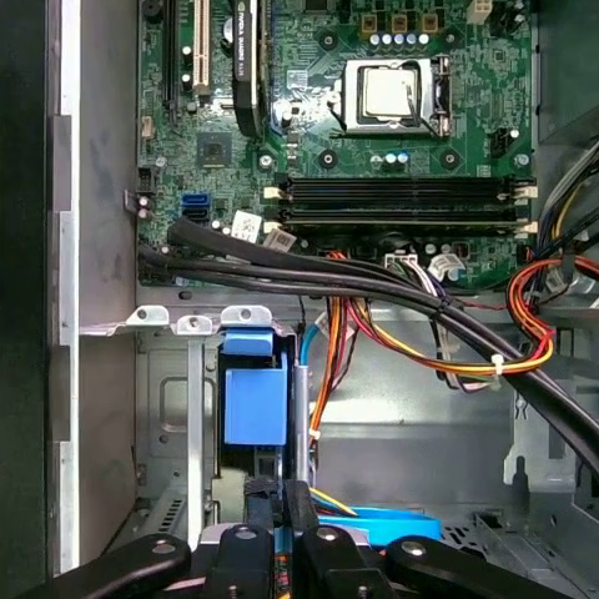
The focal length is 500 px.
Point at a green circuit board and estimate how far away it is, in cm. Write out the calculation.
Position in the image: (489, 65)
Opposite edges: (140, 123), (531, 119)
Size in the image = sqrt((531 - 140)**2 + (123 - 119)**2) = 391 px
Actual size ~ 24.2 cm
Distance = focal length * actual size / size in the image = 500 * 24.2 / 391 = 30.9 cm
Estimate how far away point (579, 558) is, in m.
0.256
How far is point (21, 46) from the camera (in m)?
0.156
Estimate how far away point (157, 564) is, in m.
0.097
